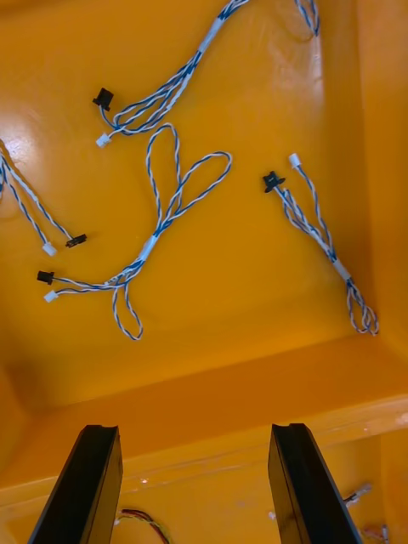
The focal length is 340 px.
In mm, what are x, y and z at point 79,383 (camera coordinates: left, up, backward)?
(97, -92, -276)

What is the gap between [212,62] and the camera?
199mm

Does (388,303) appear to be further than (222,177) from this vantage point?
Yes

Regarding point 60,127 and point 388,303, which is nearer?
point 60,127

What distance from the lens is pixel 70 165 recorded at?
8.45 inches

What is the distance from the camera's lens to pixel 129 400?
27.1cm

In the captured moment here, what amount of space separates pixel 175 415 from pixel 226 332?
0.072 metres

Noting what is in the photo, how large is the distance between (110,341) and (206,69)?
201mm

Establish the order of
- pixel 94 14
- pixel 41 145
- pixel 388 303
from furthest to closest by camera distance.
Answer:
pixel 388 303
pixel 41 145
pixel 94 14

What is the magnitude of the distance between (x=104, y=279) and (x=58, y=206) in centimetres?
5.9

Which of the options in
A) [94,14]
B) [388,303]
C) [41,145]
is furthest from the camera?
[388,303]

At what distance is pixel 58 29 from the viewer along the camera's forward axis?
189mm

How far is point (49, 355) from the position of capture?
10.42 inches

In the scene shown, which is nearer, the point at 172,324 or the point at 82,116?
the point at 82,116

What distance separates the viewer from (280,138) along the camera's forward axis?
216mm

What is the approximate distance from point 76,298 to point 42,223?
59 mm

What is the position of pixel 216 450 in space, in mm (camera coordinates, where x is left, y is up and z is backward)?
(-13, -120, -223)

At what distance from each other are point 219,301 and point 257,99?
0.457 feet

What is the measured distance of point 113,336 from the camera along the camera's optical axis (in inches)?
10.27

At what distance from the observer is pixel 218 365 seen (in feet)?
0.904

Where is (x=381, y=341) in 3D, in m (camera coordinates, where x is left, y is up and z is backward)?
(-0.145, -0.055, -0.261)

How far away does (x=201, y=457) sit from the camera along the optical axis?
22.4 cm

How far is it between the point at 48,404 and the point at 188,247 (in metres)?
0.181
